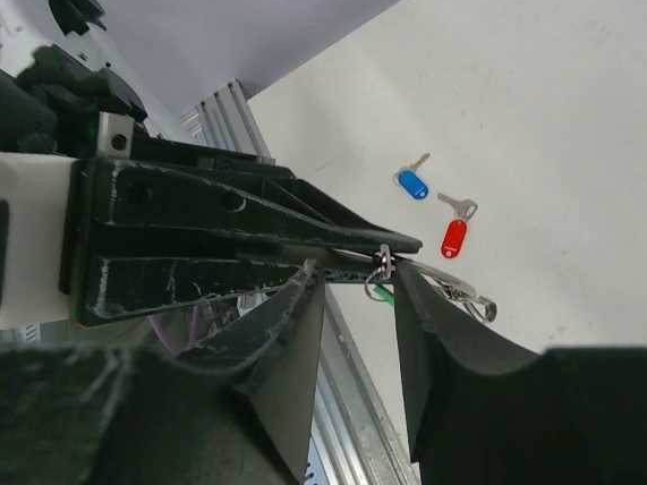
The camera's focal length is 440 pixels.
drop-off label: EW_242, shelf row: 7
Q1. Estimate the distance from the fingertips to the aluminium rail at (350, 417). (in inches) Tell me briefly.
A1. 15.4 inches from the fingertips.

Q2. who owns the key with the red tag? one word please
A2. unknown

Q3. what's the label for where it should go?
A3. it's EW_242

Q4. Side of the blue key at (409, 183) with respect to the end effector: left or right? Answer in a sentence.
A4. I'm going with right.

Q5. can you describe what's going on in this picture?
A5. a close-up view from a robot's gripper shows its dark fingers near another black gripper, with a key ring and some metal keys held between them. a couple of other keys with coloured tags are lying on a pale tabletop. metal rails run along the table's edge.

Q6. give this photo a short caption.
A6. two robot grippers meet at a key ring above a white table.

